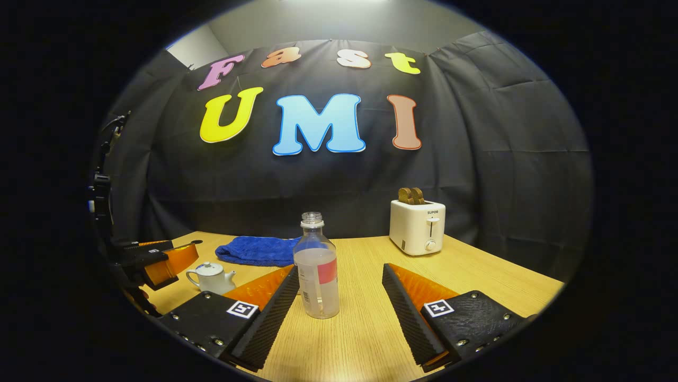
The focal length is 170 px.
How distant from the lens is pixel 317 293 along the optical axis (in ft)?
0.622

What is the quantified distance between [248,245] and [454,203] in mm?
837

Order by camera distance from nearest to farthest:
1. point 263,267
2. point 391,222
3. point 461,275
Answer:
point 461,275 → point 263,267 → point 391,222

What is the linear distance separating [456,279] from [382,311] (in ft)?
0.626

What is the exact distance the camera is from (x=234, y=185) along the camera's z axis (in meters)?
0.596

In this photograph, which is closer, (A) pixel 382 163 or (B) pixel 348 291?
(B) pixel 348 291

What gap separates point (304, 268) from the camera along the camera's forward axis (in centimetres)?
18.5

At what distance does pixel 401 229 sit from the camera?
1.514 feet

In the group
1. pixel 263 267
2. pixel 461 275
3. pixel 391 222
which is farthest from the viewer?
pixel 391 222

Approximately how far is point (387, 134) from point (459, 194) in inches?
17.82

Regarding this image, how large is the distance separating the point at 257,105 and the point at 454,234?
112.2 cm

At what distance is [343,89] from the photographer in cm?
60.7

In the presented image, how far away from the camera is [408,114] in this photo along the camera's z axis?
62.6 cm

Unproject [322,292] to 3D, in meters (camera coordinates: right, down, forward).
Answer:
(-0.023, 0.146, 0.191)

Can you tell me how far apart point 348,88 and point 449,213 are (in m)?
0.768

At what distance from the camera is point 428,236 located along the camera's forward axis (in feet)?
1.298

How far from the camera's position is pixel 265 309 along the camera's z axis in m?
0.067

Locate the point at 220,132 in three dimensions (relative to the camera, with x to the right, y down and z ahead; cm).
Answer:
(-54.7, -32.2, 57.9)

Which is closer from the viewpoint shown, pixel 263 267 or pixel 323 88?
pixel 263 267

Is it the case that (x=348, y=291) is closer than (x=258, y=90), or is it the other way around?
(x=348, y=291)

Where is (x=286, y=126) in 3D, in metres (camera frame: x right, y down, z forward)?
(-0.207, -0.304, 0.587)

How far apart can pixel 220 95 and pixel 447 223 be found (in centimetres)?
134.2

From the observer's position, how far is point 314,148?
59.9cm
